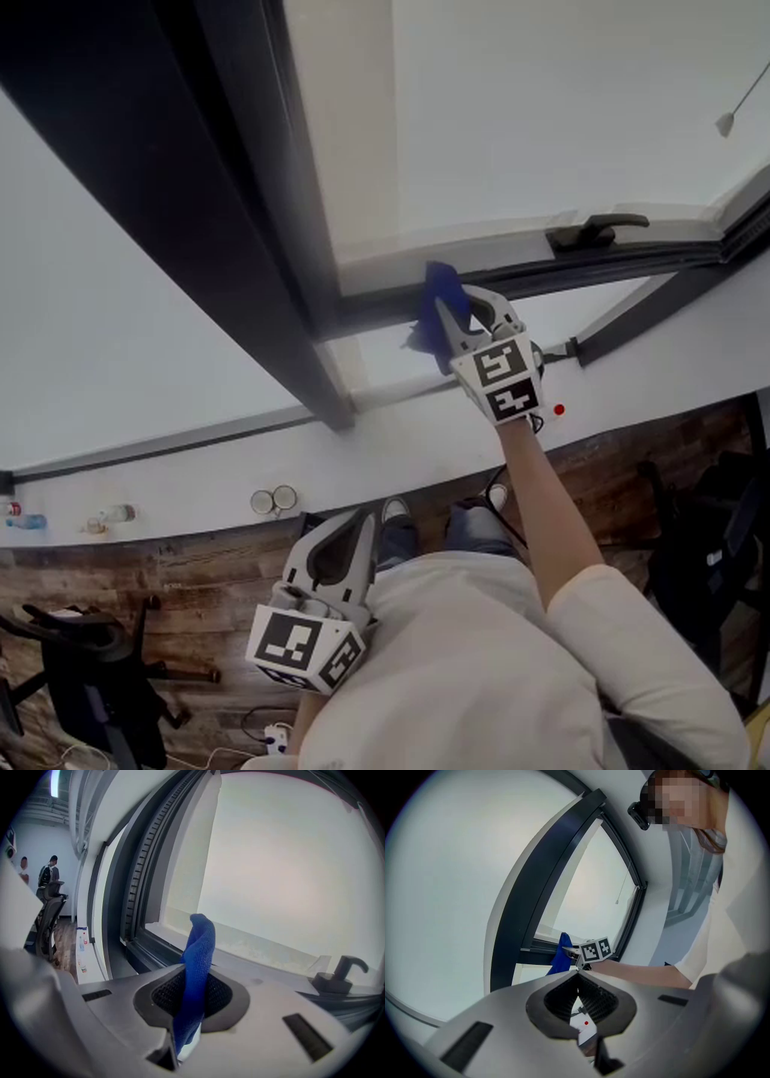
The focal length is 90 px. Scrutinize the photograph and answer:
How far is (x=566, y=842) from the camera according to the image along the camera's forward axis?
242 mm

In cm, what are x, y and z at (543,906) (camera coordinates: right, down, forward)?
(-11.0, -5.8, 28.1)

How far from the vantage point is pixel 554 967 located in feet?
1.19

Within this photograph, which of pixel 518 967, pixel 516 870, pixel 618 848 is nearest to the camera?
pixel 516 870

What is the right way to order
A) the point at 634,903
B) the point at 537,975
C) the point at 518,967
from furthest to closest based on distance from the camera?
the point at 634,903, the point at 537,975, the point at 518,967

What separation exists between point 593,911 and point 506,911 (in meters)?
0.46

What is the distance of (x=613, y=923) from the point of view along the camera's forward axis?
74.0cm

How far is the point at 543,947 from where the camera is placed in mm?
341

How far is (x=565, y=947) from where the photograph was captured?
0.37 metres

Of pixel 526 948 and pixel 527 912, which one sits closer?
pixel 527 912

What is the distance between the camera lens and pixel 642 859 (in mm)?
595

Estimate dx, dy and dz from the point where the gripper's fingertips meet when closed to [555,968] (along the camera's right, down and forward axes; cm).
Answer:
(-10.0, 13.3, 25.3)

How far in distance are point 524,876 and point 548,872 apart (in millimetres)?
73

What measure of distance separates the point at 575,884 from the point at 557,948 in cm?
31.3

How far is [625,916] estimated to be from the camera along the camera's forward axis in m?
0.83

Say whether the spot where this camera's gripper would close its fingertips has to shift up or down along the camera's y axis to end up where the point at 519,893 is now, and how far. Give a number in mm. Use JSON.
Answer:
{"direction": "up", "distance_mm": 136}

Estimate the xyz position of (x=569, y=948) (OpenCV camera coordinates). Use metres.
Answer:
(-0.031, 0.096, 0.361)

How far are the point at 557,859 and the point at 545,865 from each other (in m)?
0.05

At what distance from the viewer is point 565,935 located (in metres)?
0.39

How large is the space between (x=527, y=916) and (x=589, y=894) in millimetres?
368

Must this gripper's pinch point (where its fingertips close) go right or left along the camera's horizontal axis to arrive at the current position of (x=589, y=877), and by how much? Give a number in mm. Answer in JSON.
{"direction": "right", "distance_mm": 63}

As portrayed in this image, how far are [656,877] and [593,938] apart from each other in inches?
34.79

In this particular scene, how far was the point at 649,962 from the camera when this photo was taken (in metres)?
0.63

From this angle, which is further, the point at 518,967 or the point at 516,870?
the point at 518,967

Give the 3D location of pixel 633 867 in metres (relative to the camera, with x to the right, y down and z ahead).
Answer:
(0.453, -0.462, 0.585)

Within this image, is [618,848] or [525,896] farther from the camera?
[618,848]

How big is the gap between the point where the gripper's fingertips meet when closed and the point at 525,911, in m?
0.21
